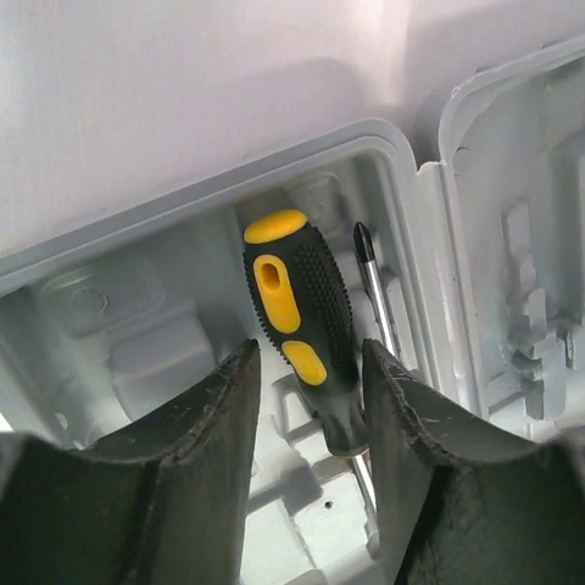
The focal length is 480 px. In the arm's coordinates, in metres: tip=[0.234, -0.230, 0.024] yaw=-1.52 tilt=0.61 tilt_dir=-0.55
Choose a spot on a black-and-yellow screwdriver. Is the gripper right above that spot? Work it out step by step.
Black-and-yellow screwdriver: at (295, 280)
Spot straight below the gripper: (309, 352)
Offset right in the image ≈ -0.009 m
Offset up in the image ≈ 0.028 m
Image right, in the arm's axes = (cos(yaw), sin(yaw)) = (cos(-1.52), sin(-1.52)) = (0.051, -0.999)
Image up, in the arm's axes = (-sin(yaw), cos(yaw)) = (0.999, 0.051)
Move = offset right × image right + offset up × image up = -0.009 × (0.051, -0.999) + 0.028 × (0.999, 0.051) = (0.028, 0.010) m
Goal = tip + move = (0.234, -0.230) + (0.028, 0.010) = (0.262, -0.220) m
Length of the move = √(0.028² + 0.010²) = 0.030 m
Lined up (within 0.02 m)? 0.030 ≥ 0.02, so no
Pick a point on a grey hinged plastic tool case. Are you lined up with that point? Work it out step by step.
Grey hinged plastic tool case: at (539, 249)
Spot straight below the gripper: (309, 352)
Offset right in the image ≈ 0.095 m
Offset up in the image ≈ 0.020 m
Image right, in the arm's axes = (cos(yaw), sin(yaw)) = (cos(-1.52), sin(-1.52)) = (0.051, -0.999)
Image up, in the arm's axes = (-sin(yaw), cos(yaw)) = (0.999, 0.051)
Move = offset right × image right + offset up × image up = 0.095 × (0.051, -0.999) + 0.020 × (0.999, 0.051) = (0.025, -0.094) m
Goal = tip + move = (0.234, -0.230) + (0.025, -0.094) = (0.259, -0.324) m
Length of the move = √(0.025² + (-0.094)²) = 0.097 m
Lined up (within 0.02 m)? 0.097 ≥ 0.02, so no
